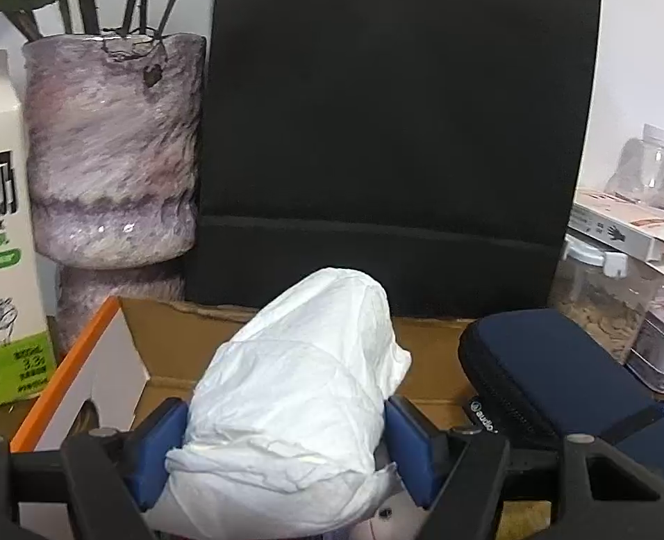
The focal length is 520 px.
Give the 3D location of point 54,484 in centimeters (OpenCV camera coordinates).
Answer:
(-5.5, 4.3, 8.7)

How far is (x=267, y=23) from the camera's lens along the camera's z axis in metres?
0.283

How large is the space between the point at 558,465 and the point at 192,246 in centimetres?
28.3

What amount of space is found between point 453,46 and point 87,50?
0.218m

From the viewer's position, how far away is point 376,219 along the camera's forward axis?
0.335 meters

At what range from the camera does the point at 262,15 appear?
0.920ft

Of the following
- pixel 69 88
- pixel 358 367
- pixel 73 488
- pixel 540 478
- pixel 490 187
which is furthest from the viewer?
pixel 490 187

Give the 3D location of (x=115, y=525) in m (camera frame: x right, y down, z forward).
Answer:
(-0.031, 0.037, 0.063)

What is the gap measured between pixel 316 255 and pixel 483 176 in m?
0.122

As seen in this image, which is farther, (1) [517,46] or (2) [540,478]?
(1) [517,46]

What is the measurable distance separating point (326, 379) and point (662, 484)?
0.088m

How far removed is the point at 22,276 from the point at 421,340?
10.44 inches

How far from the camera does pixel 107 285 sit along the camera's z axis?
32.6cm

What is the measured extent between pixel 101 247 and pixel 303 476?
0.777ft

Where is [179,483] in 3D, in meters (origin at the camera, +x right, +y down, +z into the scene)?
(-0.037, 0.052, 0.116)

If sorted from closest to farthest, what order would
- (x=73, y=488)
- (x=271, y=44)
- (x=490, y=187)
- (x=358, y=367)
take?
(x=73, y=488) < (x=358, y=367) < (x=271, y=44) < (x=490, y=187)

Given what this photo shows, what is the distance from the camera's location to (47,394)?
8.58 inches

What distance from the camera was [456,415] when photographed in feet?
1.174

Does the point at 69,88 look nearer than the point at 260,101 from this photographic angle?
Yes

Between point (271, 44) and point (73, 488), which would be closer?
point (73, 488)

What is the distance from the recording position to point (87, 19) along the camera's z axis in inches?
9.96

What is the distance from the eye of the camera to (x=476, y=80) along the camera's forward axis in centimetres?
30.4

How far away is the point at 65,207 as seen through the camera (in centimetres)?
28.7
